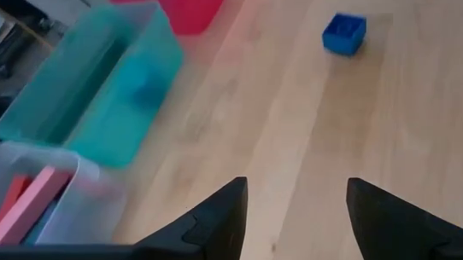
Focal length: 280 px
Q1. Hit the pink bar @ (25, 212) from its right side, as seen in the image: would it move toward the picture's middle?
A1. No

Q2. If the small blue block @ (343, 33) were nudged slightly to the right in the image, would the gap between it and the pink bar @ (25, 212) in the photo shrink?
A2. No

